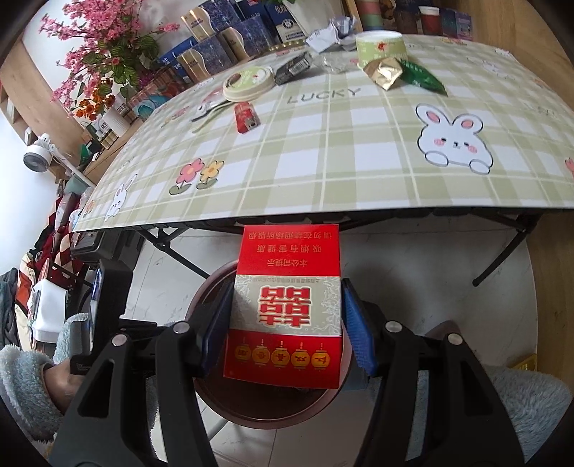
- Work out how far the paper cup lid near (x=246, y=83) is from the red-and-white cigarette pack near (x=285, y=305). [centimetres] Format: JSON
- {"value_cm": 32.3}
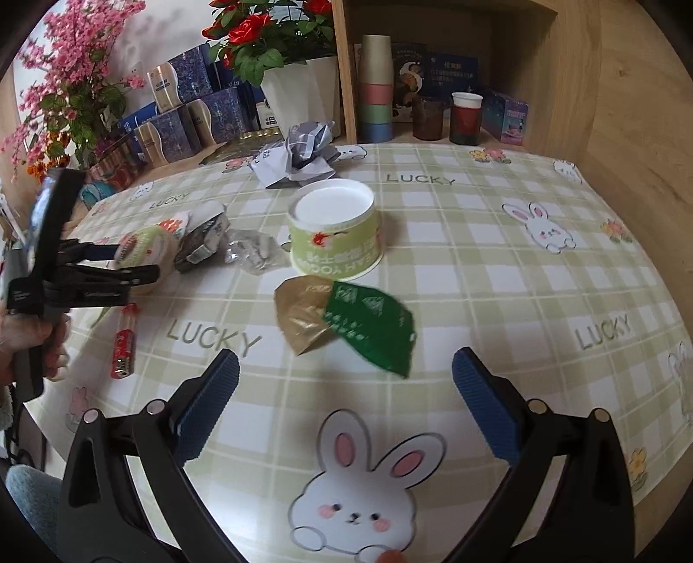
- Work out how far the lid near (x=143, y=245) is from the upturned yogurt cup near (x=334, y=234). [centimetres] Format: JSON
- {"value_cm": 22.0}
